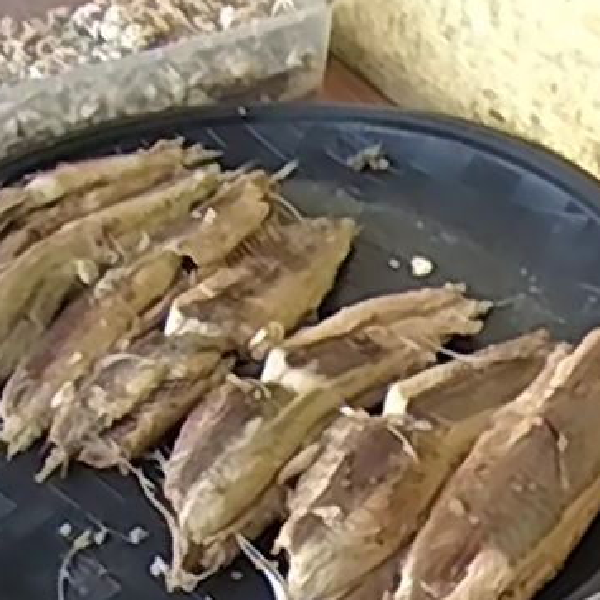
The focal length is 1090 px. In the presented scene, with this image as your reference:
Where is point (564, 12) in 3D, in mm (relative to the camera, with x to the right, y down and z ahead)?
(120, -130, 513)

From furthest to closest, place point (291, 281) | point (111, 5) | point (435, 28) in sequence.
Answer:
1. point (111, 5)
2. point (435, 28)
3. point (291, 281)

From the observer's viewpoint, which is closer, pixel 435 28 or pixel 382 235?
pixel 382 235

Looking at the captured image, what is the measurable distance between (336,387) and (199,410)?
0.178ft

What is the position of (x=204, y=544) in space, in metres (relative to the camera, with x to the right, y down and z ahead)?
(-0.034, 0.086, 0.377)

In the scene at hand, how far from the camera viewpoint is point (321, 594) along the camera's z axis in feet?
1.146

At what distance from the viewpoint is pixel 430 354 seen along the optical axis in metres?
0.454

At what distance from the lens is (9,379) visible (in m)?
0.448

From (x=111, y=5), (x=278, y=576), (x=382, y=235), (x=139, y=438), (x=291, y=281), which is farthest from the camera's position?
(x=111, y=5)

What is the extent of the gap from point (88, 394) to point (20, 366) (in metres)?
0.041

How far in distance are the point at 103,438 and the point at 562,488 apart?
6.84 inches

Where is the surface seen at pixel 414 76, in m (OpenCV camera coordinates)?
(0.066, -0.129, 0.647)

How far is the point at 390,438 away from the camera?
39.0 cm

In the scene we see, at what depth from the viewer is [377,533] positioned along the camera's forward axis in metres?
0.356

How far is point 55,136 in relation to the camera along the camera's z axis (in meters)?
0.582

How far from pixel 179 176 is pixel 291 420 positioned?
0.192 metres

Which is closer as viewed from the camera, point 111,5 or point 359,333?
point 359,333

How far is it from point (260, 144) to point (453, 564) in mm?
302

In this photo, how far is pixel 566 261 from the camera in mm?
511

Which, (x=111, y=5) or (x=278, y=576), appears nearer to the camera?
(x=278, y=576)

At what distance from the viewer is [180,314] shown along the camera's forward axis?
17.96 inches

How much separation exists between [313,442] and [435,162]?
0.723 feet

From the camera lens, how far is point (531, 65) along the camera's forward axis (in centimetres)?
54.4
